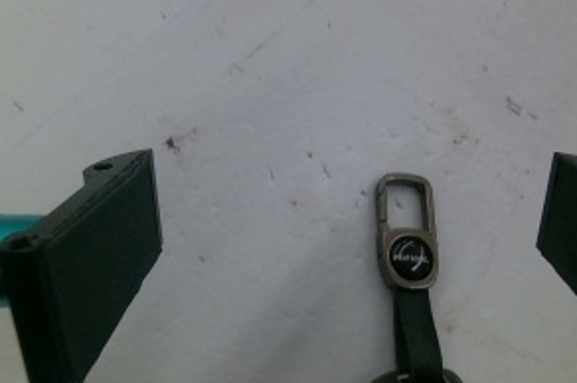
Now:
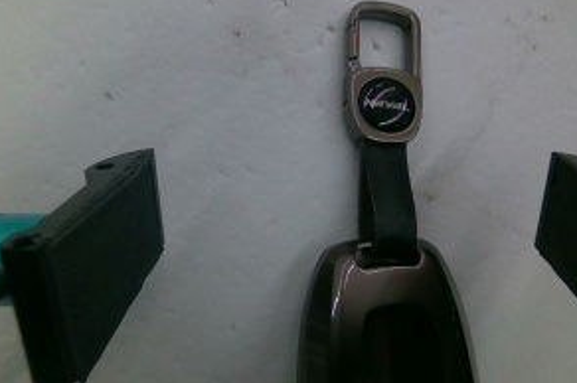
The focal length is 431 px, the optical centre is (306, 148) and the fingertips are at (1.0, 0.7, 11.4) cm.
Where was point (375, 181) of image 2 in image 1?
[406, 319]
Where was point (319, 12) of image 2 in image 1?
[354, 181]
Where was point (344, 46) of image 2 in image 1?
[375, 208]
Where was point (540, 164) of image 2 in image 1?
[535, 294]
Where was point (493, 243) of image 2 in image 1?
[503, 366]
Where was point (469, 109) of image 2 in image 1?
[474, 252]
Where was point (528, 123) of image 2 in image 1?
[522, 259]
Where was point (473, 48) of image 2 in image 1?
[473, 201]
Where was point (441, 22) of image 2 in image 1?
[447, 181]
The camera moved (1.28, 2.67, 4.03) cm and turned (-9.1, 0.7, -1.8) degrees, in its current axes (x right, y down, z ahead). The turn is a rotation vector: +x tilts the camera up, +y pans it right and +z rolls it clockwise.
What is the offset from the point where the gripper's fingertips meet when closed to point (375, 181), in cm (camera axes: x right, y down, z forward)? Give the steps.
Same point in image 1: (406, 319)
Lens distortion: small
With the camera's turn undone = (406, 319) rotated by (9.1, -0.7, 1.8) degrees = (392, 246)
Disparity in y = 246 − 181 = 65 px
Pixels from centre = 246 − 148 = 98 px
Depth = (focal length × move down − pixels from centre × move ahead) ÷ disparity = (431 × 2.67 − 98 × 4.03) ÷ 65 = (1150.77 − 394.94) ÷ 65 = 755.83 ÷ 65 = 11.6 cm
Right of the camera = (x − centre x) × depth ÷ focal length = (375 − 306) × 11.6 ÷ 431 = 1.9 cm
Down from the camera = (y − centre y) × depth ÷ focal length = (181 − 148) × 11.6 ÷ 431 = 0.9 cm
From the fingertips = (right, down, depth) − fingertips = (1.9, 0.9, 11.6) − (1.0, 0.7, 11.4) = (0.9, 0.2, 0.2) cm
Is that point where the fingertips would close? yes
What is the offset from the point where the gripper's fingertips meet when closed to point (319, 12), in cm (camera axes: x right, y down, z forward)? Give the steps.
Same point in image 1: (354, 181)
Lens distortion: small
With the camera's turn undone = (354, 181) rotated by (9.1, -0.7, 1.8) degrees = (349, 114)
Disparity in y = 114 − 12 = 102 px
Pixels from centre = 114 − 148 = -34 px
Depth = (focal length × move down − pixels from centre × move ahead) ÷ disparity = (431 × 2.67 − (-34) × 4.03) ÷ 102 = (1150.77 − (-137.02)) ÷ 102 = 1287.79 ÷ 102 = 12.6 cm
Right of the camera = (x − centre x) × depth ÷ focal length = (319 − 306) × 12.6 ÷ 431 = 0.4 cm
Down from the camera = (y − centre y) × depth ÷ focal length = (12 − 148) × 12.6 ÷ 431 = -4.0 cm
From the fingertips = (right, down, depth) − fingertips = (0.4, -4.0, 12.6) − (1.0, 0.7, 11.4) = (-0.6, -4.7, 1.2) cm
Is that point where the fingertips would close? no
